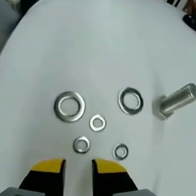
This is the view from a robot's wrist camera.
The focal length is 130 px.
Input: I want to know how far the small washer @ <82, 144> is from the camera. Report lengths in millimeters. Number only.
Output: 137
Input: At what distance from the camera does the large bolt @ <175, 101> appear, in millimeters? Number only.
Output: 130
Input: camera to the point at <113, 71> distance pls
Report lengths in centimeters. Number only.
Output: 17.6
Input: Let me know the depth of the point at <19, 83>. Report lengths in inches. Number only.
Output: 5.8
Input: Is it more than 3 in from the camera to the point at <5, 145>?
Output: Yes
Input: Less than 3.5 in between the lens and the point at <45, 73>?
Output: No
